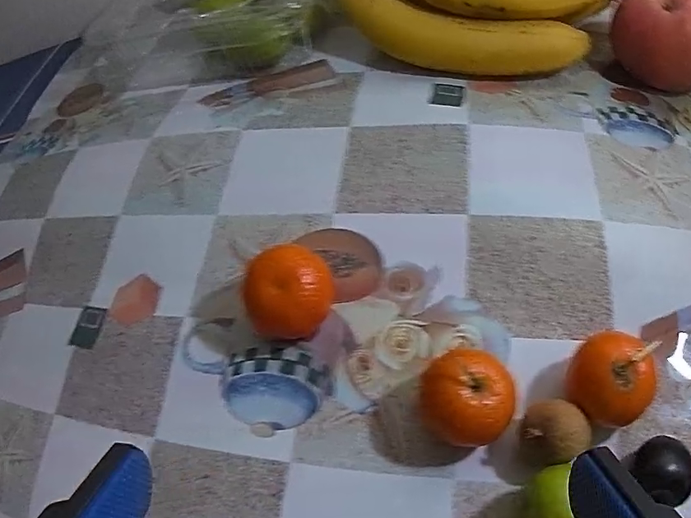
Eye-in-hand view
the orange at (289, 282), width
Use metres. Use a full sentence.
Width-wise, the orange at (289, 282) comes in at 0.038 metres.
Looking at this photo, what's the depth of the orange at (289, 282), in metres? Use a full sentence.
The distance from the camera to the orange at (289, 282) is 0.202 metres.
